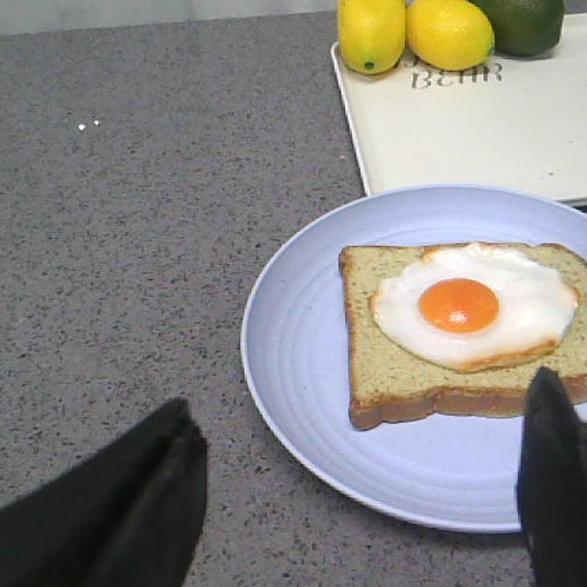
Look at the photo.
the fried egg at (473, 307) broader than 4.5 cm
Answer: yes
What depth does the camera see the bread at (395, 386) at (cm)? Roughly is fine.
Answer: 32
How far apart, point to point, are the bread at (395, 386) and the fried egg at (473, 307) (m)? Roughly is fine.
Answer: 0.06
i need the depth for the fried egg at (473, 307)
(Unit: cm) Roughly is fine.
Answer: 34
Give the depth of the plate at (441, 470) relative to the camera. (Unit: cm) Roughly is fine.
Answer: 31
